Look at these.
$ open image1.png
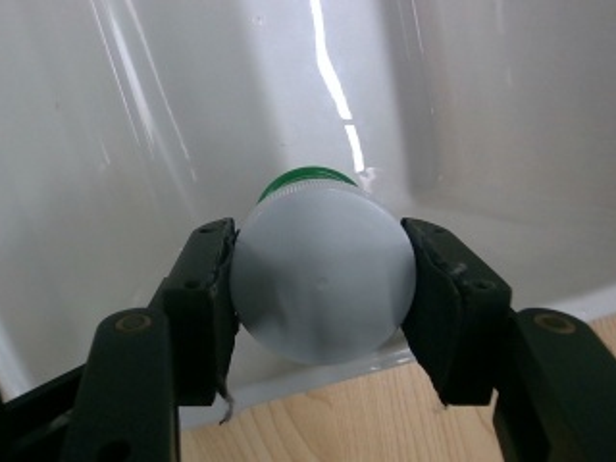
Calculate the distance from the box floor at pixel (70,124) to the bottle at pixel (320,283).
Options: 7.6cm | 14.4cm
14.4cm
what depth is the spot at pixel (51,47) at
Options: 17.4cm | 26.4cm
17.4cm
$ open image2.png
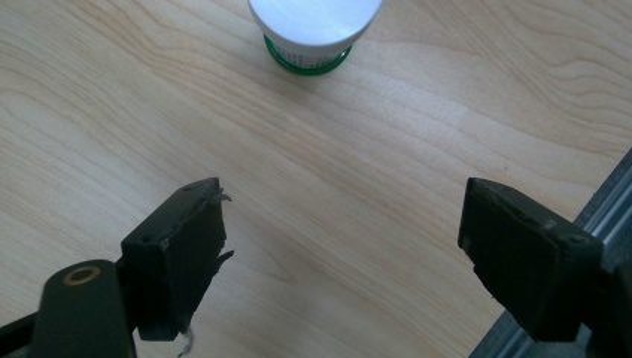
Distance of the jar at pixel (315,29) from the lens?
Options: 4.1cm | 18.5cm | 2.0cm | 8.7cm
8.7cm
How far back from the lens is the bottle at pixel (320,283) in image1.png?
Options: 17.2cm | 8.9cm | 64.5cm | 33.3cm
8.9cm
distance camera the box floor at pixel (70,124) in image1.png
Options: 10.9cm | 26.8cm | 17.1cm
17.1cm
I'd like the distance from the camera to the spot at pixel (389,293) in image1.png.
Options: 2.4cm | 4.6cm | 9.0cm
9.0cm
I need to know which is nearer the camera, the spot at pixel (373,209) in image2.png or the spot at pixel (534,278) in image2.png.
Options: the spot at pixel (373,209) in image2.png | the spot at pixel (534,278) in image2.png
the spot at pixel (534,278) in image2.png
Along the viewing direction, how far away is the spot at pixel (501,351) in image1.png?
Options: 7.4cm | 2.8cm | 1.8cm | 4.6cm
7.4cm
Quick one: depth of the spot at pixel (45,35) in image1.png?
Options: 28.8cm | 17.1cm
17.1cm
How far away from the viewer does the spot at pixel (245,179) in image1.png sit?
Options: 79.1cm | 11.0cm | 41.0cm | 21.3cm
21.3cm
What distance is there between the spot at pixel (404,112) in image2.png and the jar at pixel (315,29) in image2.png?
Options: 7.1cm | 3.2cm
7.1cm
